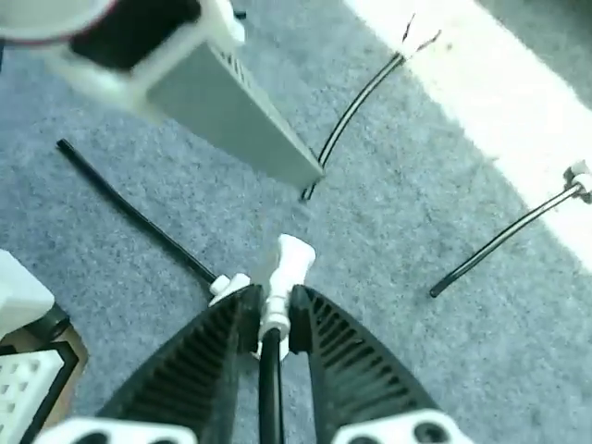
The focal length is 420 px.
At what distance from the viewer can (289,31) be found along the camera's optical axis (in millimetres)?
288

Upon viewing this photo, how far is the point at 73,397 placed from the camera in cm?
22.1

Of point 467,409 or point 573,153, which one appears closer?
point 467,409

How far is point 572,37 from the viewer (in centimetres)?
31.0

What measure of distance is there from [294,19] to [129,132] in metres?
0.14

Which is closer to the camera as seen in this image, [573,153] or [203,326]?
[203,326]

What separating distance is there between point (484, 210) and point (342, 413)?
0.22 m

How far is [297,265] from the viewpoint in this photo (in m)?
0.15

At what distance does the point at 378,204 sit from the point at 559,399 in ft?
0.50

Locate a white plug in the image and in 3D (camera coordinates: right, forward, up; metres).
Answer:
(288, 260), at (-0.006, 0.146, -0.013)

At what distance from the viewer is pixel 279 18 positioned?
0.953ft

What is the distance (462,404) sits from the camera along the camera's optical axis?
0.23 meters

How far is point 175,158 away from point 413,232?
6.08 inches

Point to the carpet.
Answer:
[444,371]

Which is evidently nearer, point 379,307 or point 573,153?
point 379,307

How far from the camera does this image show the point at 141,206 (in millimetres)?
249

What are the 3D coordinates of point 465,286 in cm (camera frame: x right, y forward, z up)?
(9.7, 25.2, -3.8)

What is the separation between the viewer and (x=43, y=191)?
246 mm

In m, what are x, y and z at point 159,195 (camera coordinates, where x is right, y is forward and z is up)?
(-0.088, 0.251, 0.016)
